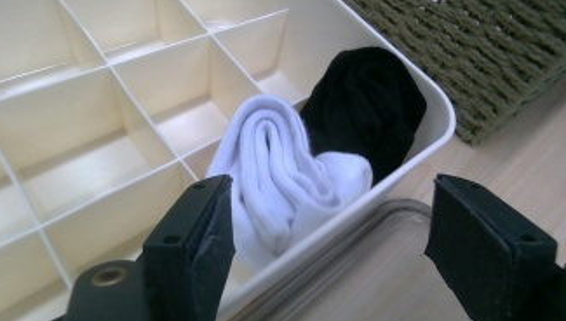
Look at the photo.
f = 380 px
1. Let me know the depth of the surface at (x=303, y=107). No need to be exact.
Maybe 20 cm.
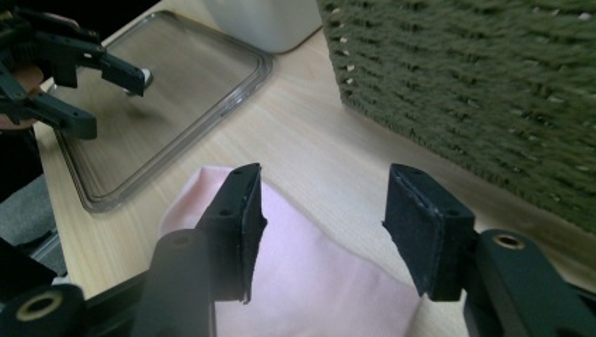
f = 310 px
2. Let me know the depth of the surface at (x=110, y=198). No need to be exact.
Maybe 24 cm.
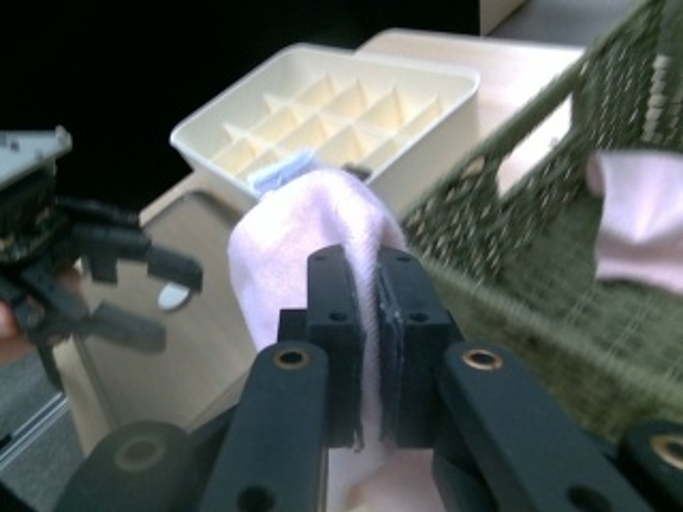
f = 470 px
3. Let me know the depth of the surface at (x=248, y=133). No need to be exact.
Maybe 51 cm.
